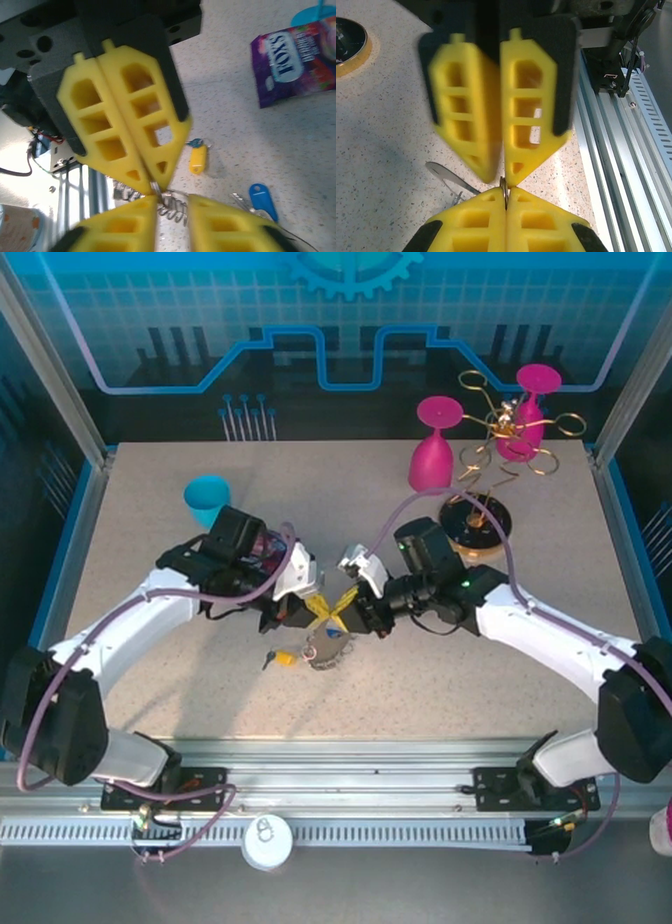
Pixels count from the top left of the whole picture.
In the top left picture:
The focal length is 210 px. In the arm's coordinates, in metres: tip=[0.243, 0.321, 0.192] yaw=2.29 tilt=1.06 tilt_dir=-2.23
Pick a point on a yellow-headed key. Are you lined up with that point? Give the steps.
Yellow-headed key: pixel (198, 159)
Spot straight below the gripper: (224, 236)
Offset right in the image ~ -0.020 m
Offset up in the image ~ 0.095 m
Image right, in the arm's axes = (cos(yaw), sin(yaw)) = (cos(2.29), sin(2.29)) = (-0.659, 0.752)
Image up, in the arm's axes = (-sin(yaw), cos(yaw)) = (-0.752, -0.659)
Move = offset right * image right + offset up * image up = -0.020 * (-0.659, 0.752) + 0.095 * (-0.752, -0.659) = (-0.058, -0.078) m
Target = tip + move = (0.243, 0.321) + (-0.058, -0.078) = (0.185, 0.243) m
Length of the move = sqrt((-0.058)**2 + (-0.078)**2) = 0.097 m
Lined up (within 0.02 m)? 0.097 >= 0.02, so no
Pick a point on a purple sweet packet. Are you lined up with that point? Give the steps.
Purple sweet packet: pixel (294, 63)
Spot straight below the gripper: (224, 236)
Offset right in the image ~ 0.130 m
Offset up in the image ~ 0.201 m
Image right, in the arm's axes = (cos(yaw), sin(yaw)) = (cos(2.29), sin(2.29)) = (-0.659, 0.752)
Image up, in the arm's axes = (-sin(yaw), cos(yaw)) = (-0.752, -0.659)
Move = offset right * image right + offset up * image up = 0.130 * (-0.659, 0.752) + 0.201 * (-0.752, -0.659) = (-0.237, -0.035) m
Target = tip + move = (0.243, 0.321) + (-0.237, -0.035) = (0.006, 0.286) m
Length of the move = sqrt((-0.237)**2 + (-0.035)**2) = 0.240 m
Lined up (within 0.02 m)? 0.240 >= 0.02, so no
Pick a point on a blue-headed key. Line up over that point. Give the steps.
Blue-headed key: pixel (260, 197)
Spot straight below the gripper: (224, 236)
Offset right in the image ~ 0.048 m
Offset up in the image ~ 0.038 m
Image right, in the arm's axes = (cos(yaw), sin(yaw)) = (cos(2.29), sin(2.29)) = (-0.659, 0.752)
Image up, in the arm's axes = (-sin(yaw), cos(yaw)) = (-0.752, -0.659)
Move = offset right * image right + offset up * image up = 0.048 * (-0.659, 0.752) + 0.038 * (-0.752, -0.659) = (-0.060, 0.011) m
Target = tip + move = (0.243, 0.321) + (-0.060, 0.011) = (0.183, 0.332) m
Length of the move = sqrt((-0.060)**2 + 0.011**2) = 0.061 m
Already lined up (within 0.02 m)? 0.061 >= 0.02, so no
